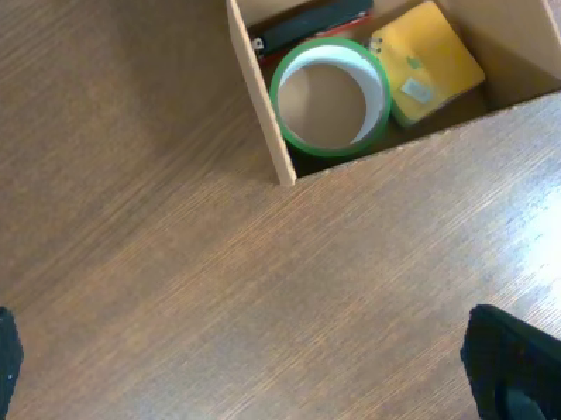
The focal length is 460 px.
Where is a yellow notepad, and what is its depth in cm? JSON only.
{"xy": [433, 69], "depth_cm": 36.2}
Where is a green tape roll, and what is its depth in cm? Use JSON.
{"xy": [336, 52], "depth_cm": 35.1}
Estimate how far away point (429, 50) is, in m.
0.366
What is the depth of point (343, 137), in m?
0.383
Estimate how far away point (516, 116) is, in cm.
38.5
